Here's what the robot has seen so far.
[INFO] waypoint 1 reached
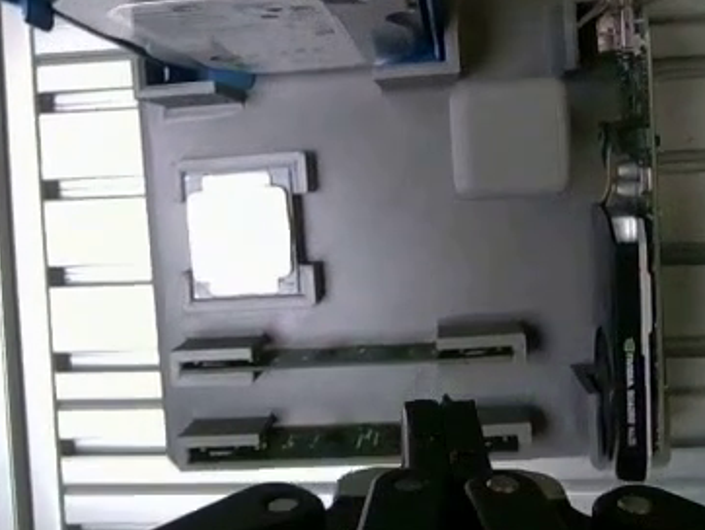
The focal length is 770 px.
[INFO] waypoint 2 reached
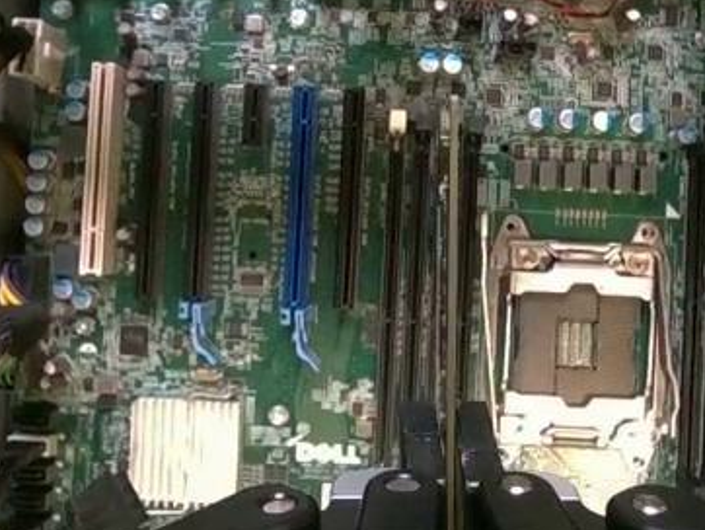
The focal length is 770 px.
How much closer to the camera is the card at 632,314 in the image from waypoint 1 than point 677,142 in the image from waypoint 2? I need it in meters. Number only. 0.065
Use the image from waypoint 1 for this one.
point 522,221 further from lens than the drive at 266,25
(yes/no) Yes.
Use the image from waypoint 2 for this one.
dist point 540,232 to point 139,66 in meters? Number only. 0.180
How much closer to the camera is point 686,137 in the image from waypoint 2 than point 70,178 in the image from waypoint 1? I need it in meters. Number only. 0.047
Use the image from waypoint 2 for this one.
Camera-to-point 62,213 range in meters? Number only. 0.322
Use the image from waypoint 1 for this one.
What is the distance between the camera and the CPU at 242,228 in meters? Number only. 0.319
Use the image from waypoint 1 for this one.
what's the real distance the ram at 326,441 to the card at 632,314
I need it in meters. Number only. 0.143
